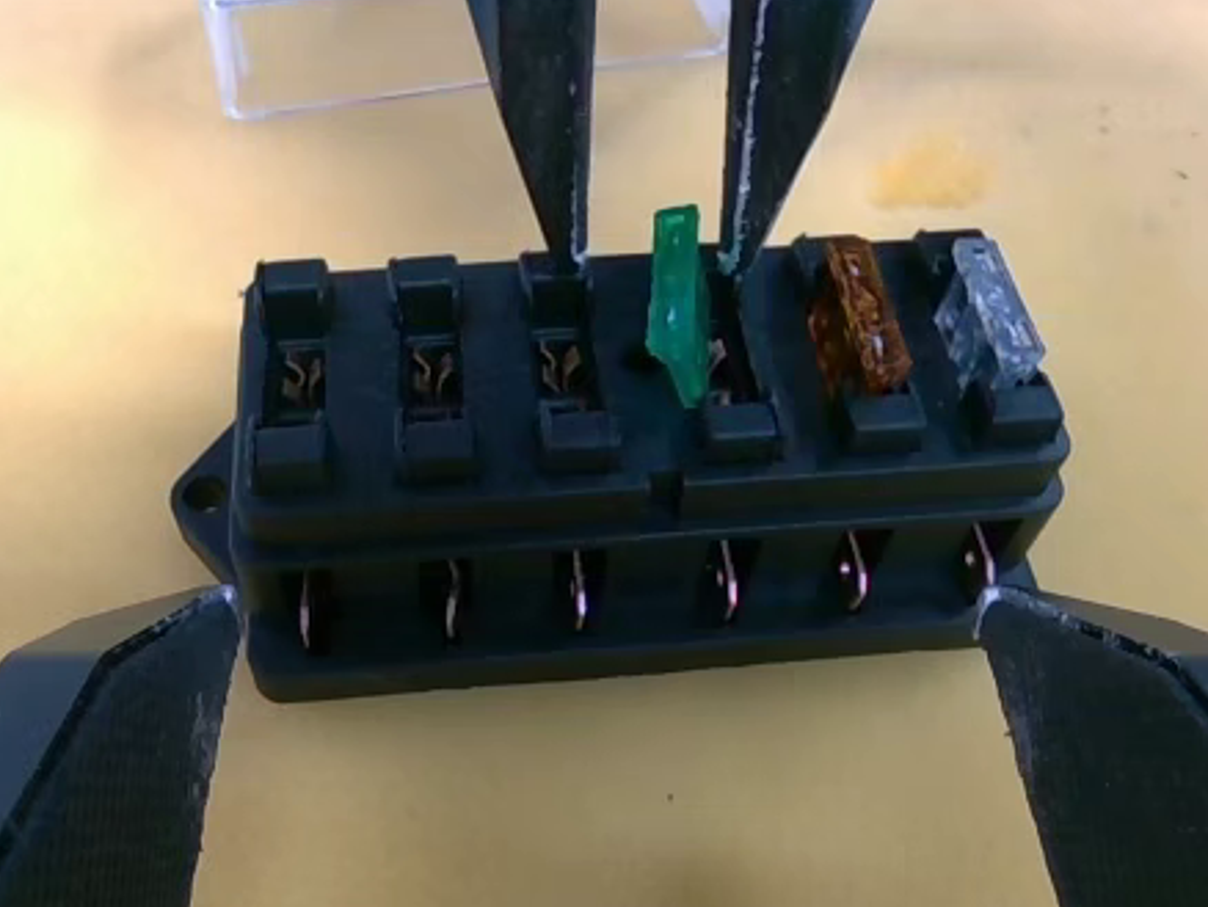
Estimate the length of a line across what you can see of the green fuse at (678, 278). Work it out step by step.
Real span ≈ 2.3 cm
Edge pixels: (678, 208), (678, 398)
Span in pixels = 398 - 208 = 190 px
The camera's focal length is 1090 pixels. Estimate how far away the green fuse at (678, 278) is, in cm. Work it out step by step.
Depth = focal length × real span / span in pixels = 1090 × 2.3 / 190 = 13.2 cm
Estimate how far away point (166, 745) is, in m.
0.083
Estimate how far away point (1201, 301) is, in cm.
18.3
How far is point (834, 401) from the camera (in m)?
0.133
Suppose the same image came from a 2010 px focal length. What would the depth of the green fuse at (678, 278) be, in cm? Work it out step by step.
Depth = focal length × real span / span in pixels = 2010 × 2.3 / 190 = 24.3 cm
